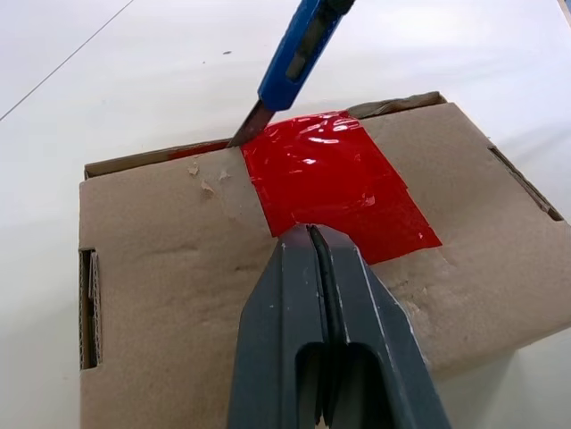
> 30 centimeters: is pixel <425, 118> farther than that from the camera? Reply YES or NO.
NO
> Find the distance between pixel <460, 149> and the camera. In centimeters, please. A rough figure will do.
13 centimeters
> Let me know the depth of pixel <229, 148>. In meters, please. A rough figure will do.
0.13 meters
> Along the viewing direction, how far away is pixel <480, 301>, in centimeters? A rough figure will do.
10 centimeters
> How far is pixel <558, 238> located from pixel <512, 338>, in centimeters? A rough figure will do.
4 centimeters
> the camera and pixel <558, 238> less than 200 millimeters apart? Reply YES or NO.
YES
